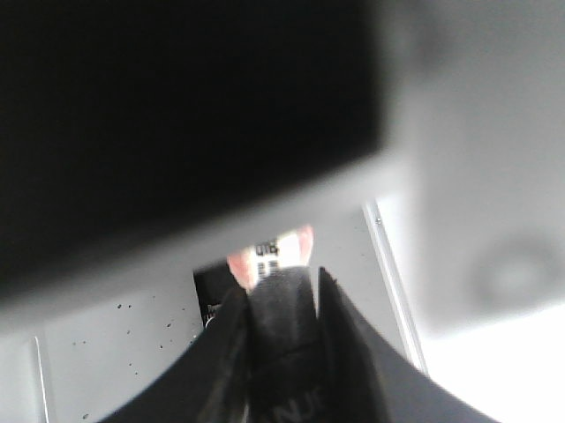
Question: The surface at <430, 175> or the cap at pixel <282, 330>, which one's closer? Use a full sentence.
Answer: Between the surface at <430, 175> and the cap at pixel <282, 330>, the nearer to the camera turns out to be the cap at pixel <282, 330>.

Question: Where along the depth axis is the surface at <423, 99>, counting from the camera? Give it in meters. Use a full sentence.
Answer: The surface at <423, 99> lies at roughly 0.313 m from the camera.

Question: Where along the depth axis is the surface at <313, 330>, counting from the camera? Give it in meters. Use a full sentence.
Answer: The camera is separated from the surface at <313, 330> by 0.091 m.

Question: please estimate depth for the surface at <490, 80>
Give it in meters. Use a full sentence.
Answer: Along the camera's viewing axis, the surface at <490, 80> is 0.268 m out.

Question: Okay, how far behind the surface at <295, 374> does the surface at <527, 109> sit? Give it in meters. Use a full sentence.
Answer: From the camera, the surface at <527, 109> is more distant than the surface at <295, 374> by 0.166 m.

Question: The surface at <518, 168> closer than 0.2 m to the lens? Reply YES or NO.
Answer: NO

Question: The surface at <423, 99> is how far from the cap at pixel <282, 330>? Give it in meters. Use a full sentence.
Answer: distance from the cap at pixel <282, 330> to the surface at <423, 99> is roughly 0.263 m

